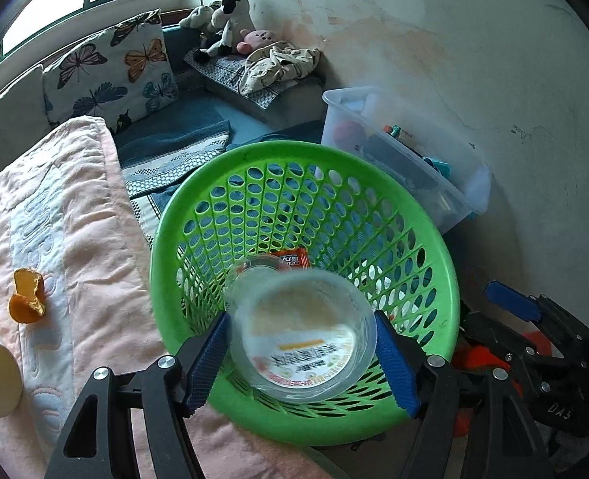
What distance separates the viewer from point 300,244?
1.195 ft

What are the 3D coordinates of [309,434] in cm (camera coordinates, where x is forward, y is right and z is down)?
(10.7, 0.8, 11.1)

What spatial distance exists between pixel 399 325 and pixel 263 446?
0.650ft

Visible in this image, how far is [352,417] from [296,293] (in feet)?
0.324

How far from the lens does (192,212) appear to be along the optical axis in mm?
190

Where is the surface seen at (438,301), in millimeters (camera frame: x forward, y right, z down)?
(203, 141, 59)

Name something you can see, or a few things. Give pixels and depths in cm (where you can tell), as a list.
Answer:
- clear plastic cup [303,339]
- green perforated basket [300,149]: 24.7 cm
- orange peel [25,299]

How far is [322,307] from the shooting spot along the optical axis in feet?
0.369

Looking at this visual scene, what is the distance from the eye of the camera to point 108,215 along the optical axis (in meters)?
0.169

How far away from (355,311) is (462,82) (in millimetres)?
741

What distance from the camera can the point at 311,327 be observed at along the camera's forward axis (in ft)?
0.347

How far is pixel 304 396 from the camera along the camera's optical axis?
3.36 inches

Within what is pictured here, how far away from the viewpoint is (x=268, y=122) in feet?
2.602

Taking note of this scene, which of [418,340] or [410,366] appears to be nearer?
[410,366]

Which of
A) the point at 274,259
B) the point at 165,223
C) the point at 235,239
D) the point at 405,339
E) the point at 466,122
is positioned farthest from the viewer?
the point at 466,122

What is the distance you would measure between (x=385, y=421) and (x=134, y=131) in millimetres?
1049

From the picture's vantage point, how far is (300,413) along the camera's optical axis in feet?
0.427
